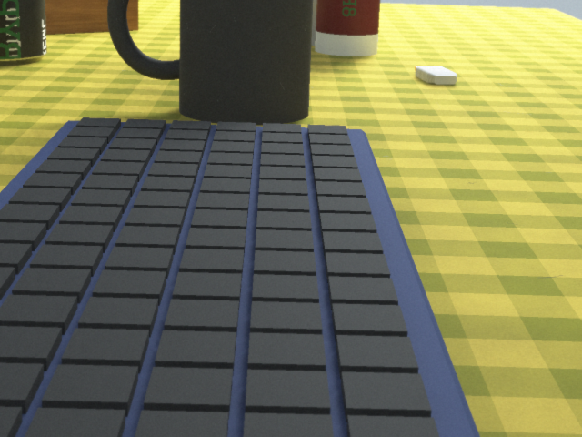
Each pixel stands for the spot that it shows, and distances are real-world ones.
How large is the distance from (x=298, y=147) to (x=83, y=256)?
0.148 m

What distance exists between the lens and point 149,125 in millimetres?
440

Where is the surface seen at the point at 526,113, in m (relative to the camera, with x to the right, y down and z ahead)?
(0.130, -0.058, 0.586)

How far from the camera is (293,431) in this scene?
0.191 m

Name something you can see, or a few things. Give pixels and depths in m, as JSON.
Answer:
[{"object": "plug", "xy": [436, 75], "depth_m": 0.664}]

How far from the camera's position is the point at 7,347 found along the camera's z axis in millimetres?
222

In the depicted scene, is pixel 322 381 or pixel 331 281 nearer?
pixel 322 381

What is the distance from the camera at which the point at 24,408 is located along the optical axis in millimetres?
200

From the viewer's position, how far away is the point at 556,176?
45.1 centimetres

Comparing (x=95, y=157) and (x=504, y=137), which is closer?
(x=95, y=157)

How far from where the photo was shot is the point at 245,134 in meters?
0.429

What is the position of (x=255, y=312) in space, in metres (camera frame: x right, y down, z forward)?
(-0.008, 0.022, 0.245)

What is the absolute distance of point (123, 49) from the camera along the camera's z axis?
54.5 centimetres

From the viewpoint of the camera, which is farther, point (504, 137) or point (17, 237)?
point (504, 137)

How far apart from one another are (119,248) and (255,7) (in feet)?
0.834

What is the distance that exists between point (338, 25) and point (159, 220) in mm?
489

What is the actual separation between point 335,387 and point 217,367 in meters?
0.024

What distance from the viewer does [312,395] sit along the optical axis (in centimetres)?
20.5
